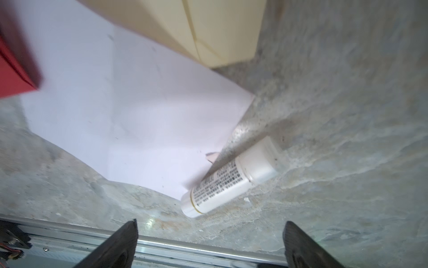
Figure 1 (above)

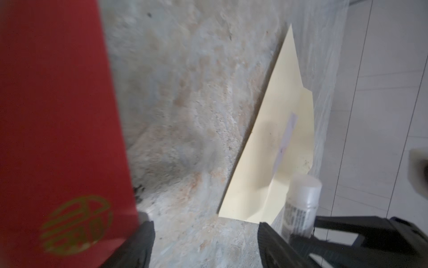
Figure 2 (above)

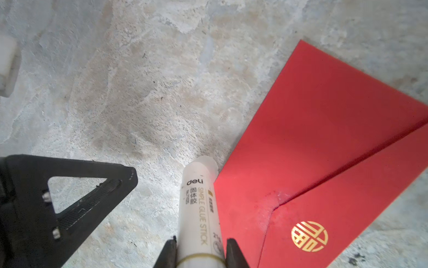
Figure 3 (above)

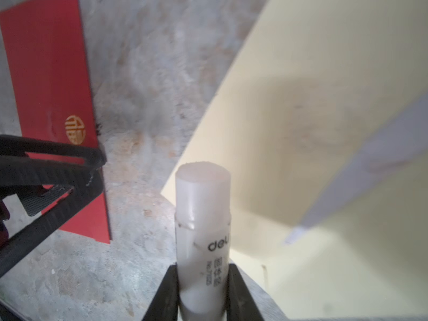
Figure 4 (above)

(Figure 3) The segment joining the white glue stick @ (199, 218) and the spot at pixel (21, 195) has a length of 9.4 centimetres.
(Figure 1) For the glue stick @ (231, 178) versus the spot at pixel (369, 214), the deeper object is the spot at pixel (369, 214).
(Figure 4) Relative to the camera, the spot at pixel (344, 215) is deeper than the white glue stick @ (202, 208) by 4.8 centimetres.
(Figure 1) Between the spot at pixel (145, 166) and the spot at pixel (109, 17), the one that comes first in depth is the spot at pixel (109, 17).
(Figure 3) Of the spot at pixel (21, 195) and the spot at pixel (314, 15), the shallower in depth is the spot at pixel (21, 195).
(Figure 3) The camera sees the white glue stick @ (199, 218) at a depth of 9.8 centimetres.
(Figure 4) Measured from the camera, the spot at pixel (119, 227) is 17.1 centimetres away.
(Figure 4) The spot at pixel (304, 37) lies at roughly 10.6 centimetres from the camera.
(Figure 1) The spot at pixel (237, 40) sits 8.3 centimetres from the camera.
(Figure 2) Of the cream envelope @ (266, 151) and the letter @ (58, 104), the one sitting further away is the cream envelope.
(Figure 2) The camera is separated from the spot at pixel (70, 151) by 6.4 centimetres.
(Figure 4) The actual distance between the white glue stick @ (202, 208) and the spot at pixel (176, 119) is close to 8.6 centimetres.
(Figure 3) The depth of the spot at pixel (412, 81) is 13.3 centimetres.
